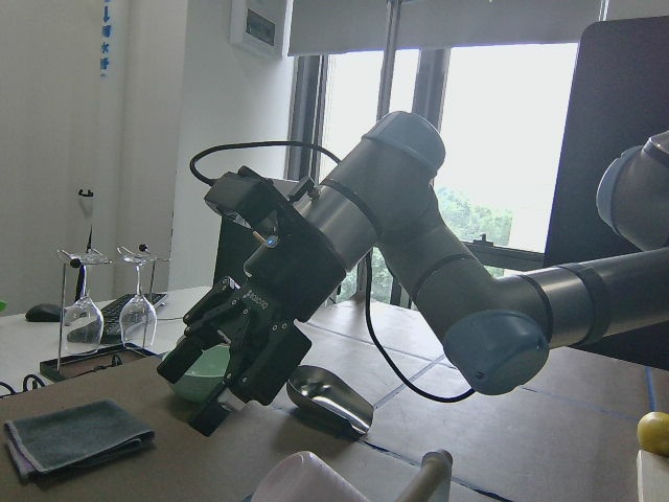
In three-dimensional space, how far apart are pixel x=545, y=413 and pixel x=226, y=441, in cm? Reply in plain English.

Straight-line distance, pixel x=545, y=413 to pixel x=226, y=441: 55 centimetres.

If you measured straight from pixel x=184, y=62 to pixel x=547, y=449 with a ruler, what would you get, in cm? Reply in plain English.

The actual distance between pixel x=184, y=62 and pixel x=547, y=449 is close to 230 centimetres.

Pixel x=370, y=446 — depth, in cm? Reply in plain English.

The depth of pixel x=370, y=446 is 66 centimetres.

